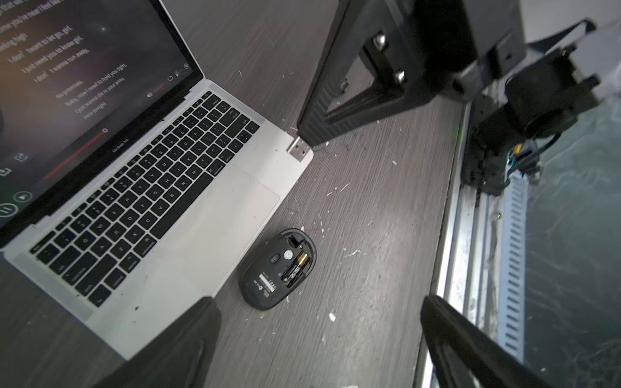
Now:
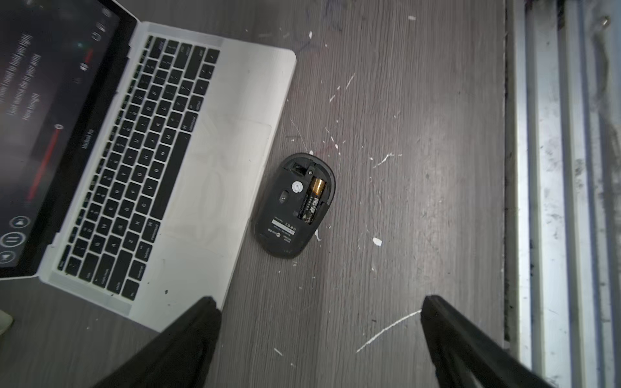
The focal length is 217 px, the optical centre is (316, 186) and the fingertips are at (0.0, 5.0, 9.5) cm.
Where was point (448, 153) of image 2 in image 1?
[397, 264]
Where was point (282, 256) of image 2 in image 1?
[255, 307]
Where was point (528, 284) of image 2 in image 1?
[429, 385]
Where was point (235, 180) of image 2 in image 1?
[237, 228]
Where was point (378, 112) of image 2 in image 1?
[358, 216]
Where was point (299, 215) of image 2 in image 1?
[281, 277]
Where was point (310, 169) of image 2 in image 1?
[301, 244]
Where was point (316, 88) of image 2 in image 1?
[320, 182]
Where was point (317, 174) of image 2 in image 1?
[305, 250]
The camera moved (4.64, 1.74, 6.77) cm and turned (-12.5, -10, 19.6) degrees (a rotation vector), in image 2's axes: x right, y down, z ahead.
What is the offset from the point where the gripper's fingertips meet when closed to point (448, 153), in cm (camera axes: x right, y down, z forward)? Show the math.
In image 1: (397, 264)
Lens distortion: small, but non-square pixels can throw off triangulation
Estimated depth ≈ 21.9 cm
Right of the camera ≈ 13.3 cm
Down from the camera ≈ -3.1 cm
From the fingertips = (right, down, depth) - fingertips = (13.3, -3.1, 21.9) - (0.0, 5.0, 9.5) = (13.3, -8.1, 12.4) cm
If I closed now, would that point be between the fingertips? no
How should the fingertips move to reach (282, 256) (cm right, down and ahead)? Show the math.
In image 1: (255, 307)
Lens distortion: small, but non-square pixels can throw off triangulation
Estimated depth ≈ 20.3 cm
Right of the camera ≈ -3.1 cm
Down from the camera ≈ 6.1 cm
From the fingertips = (right, down, depth) - fingertips = (-3.1, 6.1, 20.3) - (0.0, 5.0, 9.5) = (-3.1, 1.1, 10.8) cm
If I closed now, would that point be between the fingertips? no
